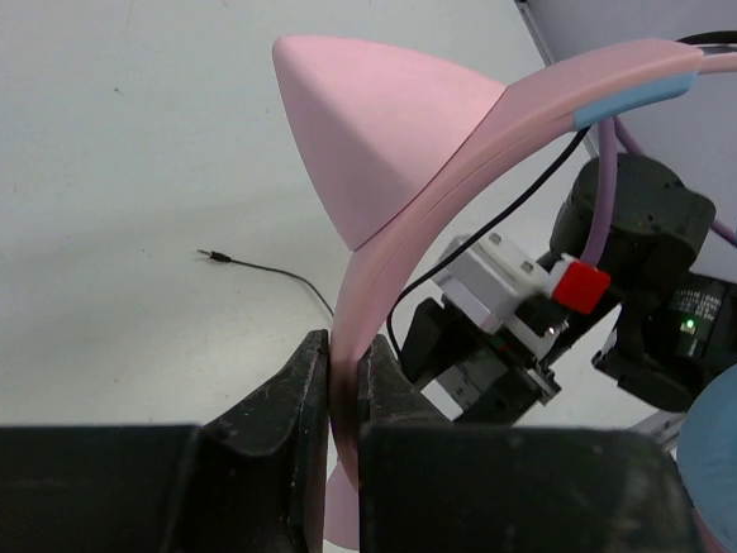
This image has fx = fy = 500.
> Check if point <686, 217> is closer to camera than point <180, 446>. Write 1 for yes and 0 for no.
0
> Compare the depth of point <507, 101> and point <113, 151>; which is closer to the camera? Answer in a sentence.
Of the two, point <507, 101> and point <113, 151>, the one nearest the camera is point <507, 101>.
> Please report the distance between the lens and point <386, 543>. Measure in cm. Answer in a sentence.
Seen from the camera, point <386, 543> lies at a depth of 2.9 cm.
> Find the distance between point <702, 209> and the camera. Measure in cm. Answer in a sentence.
The picture puts point <702, 209> at a depth of 25.4 cm.
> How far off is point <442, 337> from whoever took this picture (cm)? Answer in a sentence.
Measured from the camera, point <442, 337> is 27.0 cm away.
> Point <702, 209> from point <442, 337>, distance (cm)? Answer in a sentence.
Between point <702, 209> and point <442, 337>, the distance is 14.9 cm.
